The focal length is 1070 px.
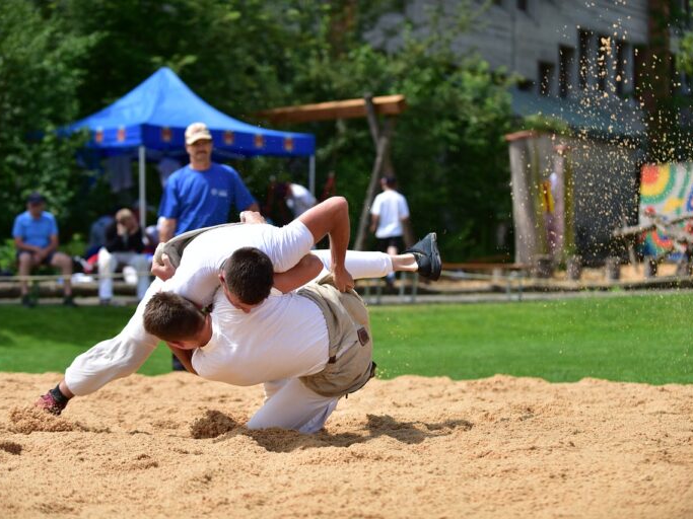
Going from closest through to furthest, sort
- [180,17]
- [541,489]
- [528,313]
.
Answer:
[541,489] → [528,313] → [180,17]

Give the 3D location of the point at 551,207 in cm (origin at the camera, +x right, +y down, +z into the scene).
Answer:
(325, -83, 1703)

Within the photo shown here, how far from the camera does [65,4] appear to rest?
62.0 feet

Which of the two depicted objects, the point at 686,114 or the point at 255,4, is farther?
the point at 255,4

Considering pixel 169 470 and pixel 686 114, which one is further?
pixel 686 114

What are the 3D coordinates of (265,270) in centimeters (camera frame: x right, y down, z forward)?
(-40, 5, 526)

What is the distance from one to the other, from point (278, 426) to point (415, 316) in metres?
6.96

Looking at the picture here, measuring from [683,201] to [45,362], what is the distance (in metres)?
13.0

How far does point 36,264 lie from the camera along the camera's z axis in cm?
1350

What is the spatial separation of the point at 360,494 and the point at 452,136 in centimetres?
1818

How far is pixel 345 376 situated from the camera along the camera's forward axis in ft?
19.3

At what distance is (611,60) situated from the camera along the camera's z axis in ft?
54.3

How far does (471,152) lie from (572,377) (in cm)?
1477

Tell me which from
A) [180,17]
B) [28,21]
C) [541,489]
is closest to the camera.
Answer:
[541,489]

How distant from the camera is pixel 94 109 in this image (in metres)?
18.7

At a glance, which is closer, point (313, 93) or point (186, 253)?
point (186, 253)

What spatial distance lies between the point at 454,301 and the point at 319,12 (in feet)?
34.9

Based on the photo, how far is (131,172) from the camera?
57.3ft

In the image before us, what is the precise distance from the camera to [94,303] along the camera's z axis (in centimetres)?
1364

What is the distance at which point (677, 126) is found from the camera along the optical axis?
1412 cm

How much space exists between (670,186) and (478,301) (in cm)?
666

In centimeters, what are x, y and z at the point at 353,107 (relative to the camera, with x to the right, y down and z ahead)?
(11, -245, 1728)

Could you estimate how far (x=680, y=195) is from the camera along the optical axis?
769 inches
